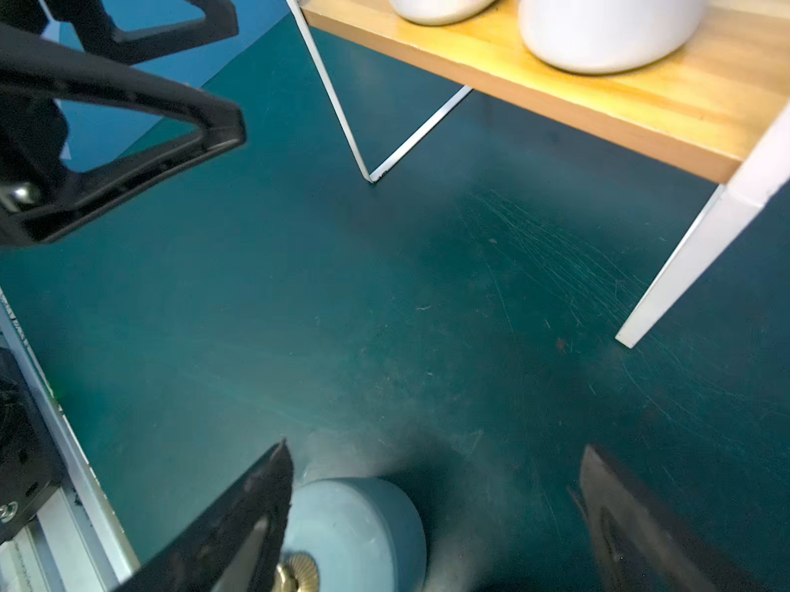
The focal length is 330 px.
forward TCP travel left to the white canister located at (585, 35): 9 centimeters
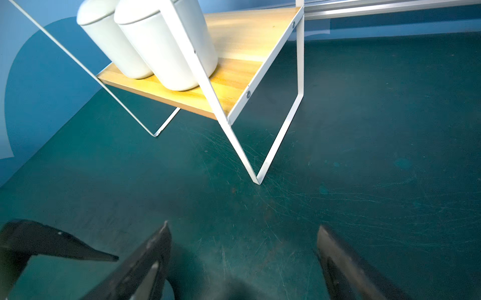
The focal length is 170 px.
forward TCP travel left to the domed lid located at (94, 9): 16 centimeters
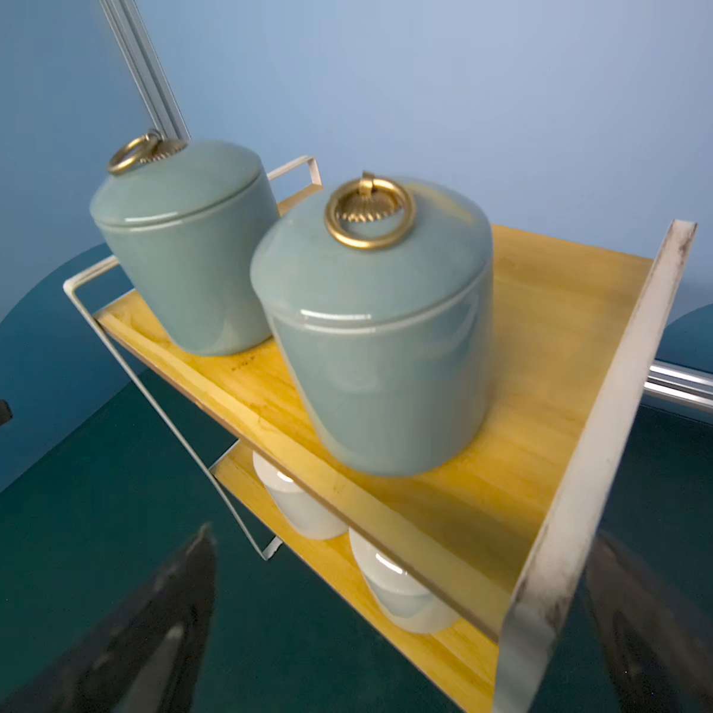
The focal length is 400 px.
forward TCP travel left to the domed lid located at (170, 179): 11 centimeters
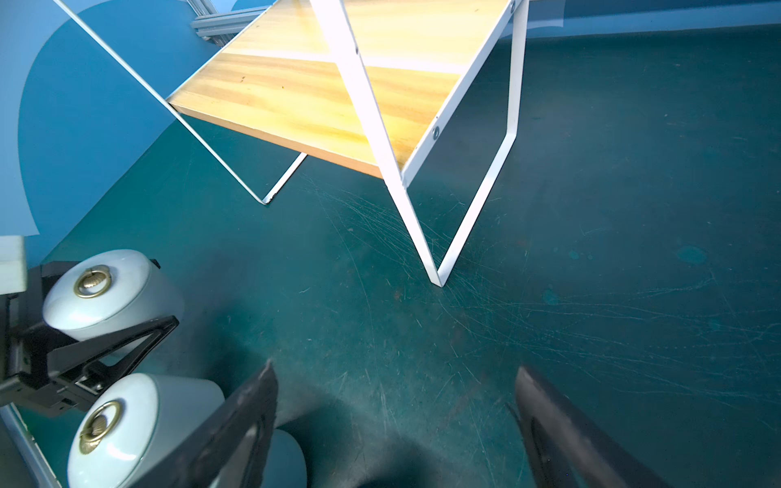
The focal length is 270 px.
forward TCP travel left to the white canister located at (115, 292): 12 centimeters
